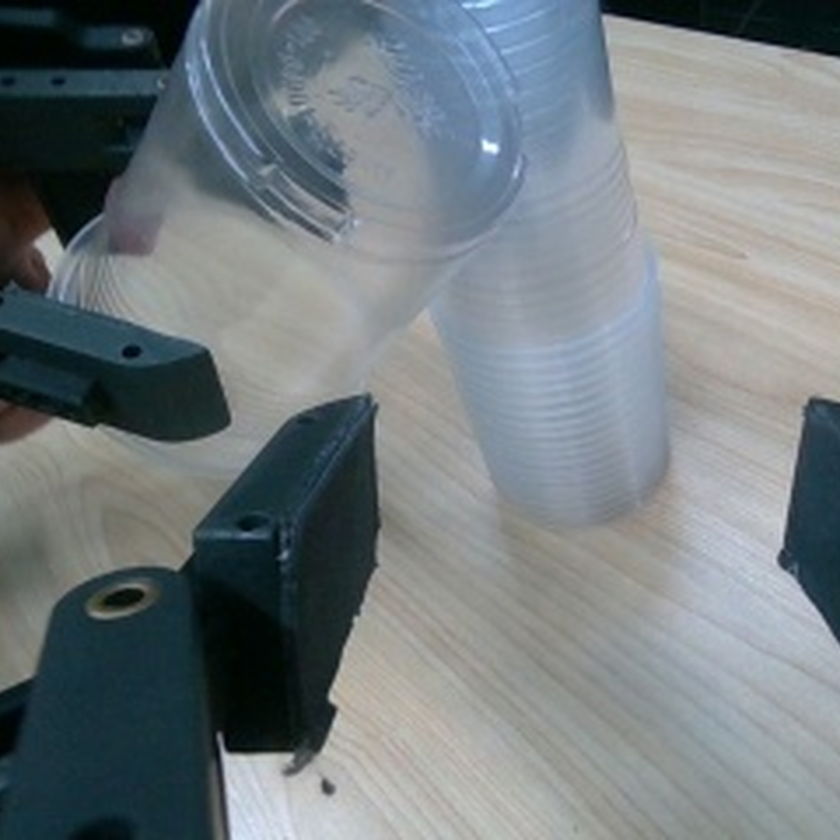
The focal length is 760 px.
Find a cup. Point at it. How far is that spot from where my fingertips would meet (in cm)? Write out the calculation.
Where the fingertips would meet: at (569, 463), depth ≈ 11.2 cm
Cup: at (316, 183), depth ≈ 10.0 cm
Forward = object depth − fingertip depth = 10.0 − 11.2 = -1.2 cm
Right of the fingertips ≈ -3.4 cm
Down from the fingertips ≈ -3.7 cm
Distance = √(forward² + right² + down²) = √((-1.2)² + (-3.4)² + (-3.7)²) = 5.2 cm
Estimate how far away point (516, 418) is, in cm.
23.6
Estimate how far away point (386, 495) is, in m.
0.308
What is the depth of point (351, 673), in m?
0.259
